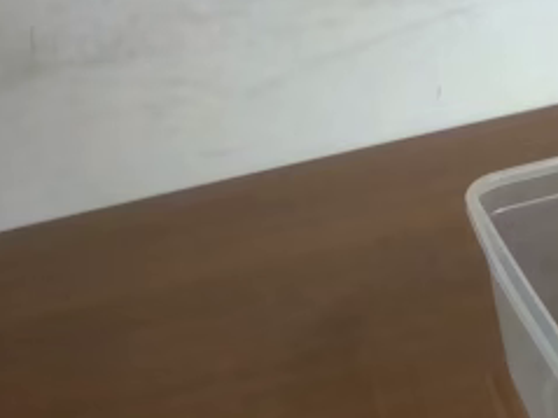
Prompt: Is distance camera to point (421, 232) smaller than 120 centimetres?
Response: Yes.

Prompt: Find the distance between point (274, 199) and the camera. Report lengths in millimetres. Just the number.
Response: 581

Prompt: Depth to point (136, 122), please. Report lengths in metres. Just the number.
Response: 0.613

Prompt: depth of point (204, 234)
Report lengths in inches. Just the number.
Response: 21.9

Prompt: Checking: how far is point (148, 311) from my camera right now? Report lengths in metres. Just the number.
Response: 0.483

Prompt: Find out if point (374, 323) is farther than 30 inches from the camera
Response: No.

